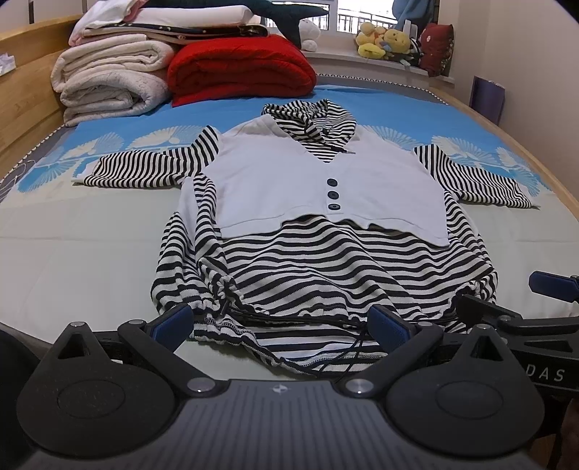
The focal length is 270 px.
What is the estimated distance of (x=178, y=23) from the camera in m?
0.79

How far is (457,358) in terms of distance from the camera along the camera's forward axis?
0.206 feet

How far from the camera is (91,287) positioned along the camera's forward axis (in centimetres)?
29.6

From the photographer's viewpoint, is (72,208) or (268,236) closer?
(268,236)

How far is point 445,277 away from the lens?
0.30 meters

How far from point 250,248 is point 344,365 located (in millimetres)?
190

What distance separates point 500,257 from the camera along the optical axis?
1.103ft

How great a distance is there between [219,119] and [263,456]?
2.854 ft

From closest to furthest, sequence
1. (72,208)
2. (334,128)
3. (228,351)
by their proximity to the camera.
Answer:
(228,351), (72,208), (334,128)

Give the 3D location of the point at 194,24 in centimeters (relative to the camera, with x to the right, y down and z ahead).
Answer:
(-37.5, -90.9, 79.9)

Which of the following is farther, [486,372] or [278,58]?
[278,58]

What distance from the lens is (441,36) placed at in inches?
42.49

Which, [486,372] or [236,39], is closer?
[486,372]

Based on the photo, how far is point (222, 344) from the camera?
0.26 m

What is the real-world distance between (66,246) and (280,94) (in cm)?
95.2

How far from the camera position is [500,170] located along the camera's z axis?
0.58 meters

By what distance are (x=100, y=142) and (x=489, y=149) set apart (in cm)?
133.4

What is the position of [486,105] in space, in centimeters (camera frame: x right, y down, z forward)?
(121.2, -82.0, 110.8)

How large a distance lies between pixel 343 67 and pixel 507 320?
1.64 m

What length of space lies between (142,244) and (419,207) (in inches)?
17.84

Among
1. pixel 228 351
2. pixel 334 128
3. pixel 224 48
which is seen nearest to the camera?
pixel 228 351

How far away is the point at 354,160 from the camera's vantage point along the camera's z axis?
540 millimetres

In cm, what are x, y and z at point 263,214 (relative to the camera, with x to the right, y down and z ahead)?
(-3.1, -4.2, 40.4)
